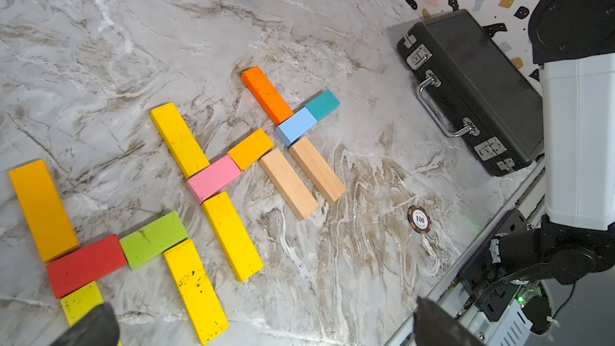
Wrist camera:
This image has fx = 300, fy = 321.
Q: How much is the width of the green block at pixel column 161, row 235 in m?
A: 0.031m.
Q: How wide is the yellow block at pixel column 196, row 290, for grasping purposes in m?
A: 0.030m.
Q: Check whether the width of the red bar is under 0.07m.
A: Yes.
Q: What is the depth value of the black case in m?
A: 0.542m.
